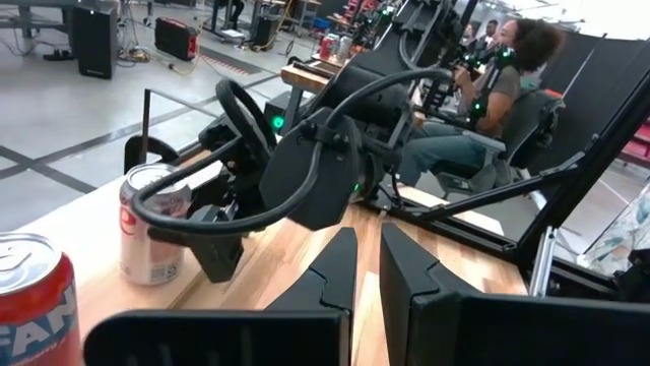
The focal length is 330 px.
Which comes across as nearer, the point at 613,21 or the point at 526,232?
the point at 526,232

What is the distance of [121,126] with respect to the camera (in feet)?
8.006

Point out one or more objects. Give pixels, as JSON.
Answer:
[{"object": "person", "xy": [508, 71]}]

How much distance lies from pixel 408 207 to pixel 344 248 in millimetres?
680

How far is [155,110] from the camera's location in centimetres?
284.7

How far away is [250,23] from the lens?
5456mm

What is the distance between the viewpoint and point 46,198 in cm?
161.8

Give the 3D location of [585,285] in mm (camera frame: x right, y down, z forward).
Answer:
(541, 208, 681)

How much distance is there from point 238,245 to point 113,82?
354.2 cm

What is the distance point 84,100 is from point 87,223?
9.435ft

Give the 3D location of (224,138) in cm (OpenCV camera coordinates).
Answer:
(-8.6, -3.9, 27.6)

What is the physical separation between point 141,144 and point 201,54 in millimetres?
4689

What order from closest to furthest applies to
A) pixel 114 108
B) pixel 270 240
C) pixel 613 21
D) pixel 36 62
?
pixel 270 240 → pixel 114 108 → pixel 36 62 → pixel 613 21

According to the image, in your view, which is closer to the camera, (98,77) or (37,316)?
(37,316)

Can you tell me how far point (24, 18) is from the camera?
9.766ft

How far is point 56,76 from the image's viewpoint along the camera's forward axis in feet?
9.309

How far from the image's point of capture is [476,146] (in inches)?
70.67

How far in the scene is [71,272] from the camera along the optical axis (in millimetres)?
226
